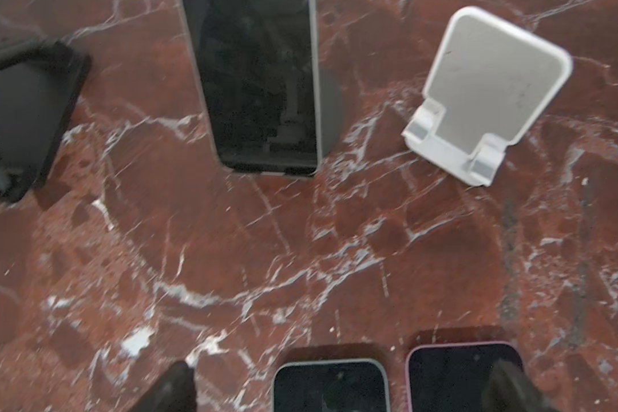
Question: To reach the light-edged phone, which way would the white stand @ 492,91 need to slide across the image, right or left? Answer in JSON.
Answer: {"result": "left"}

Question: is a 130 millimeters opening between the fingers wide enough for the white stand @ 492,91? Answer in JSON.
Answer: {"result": true}

